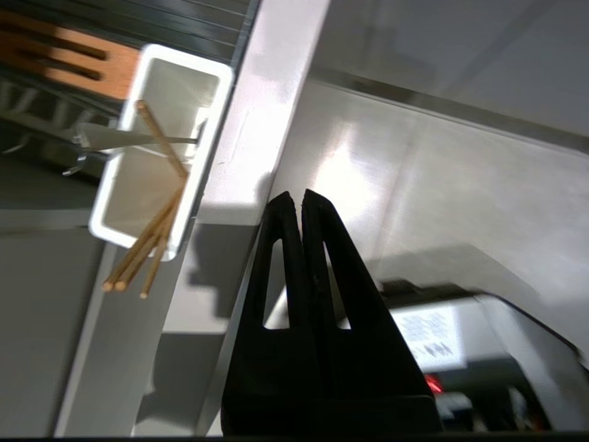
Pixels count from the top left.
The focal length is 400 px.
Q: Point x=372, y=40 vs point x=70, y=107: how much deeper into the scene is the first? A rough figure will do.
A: Just about 19cm.
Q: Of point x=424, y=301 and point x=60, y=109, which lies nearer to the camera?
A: It looks like point x=60, y=109 is nearer.
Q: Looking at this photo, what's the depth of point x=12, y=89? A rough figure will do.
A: About 40cm from the camera.
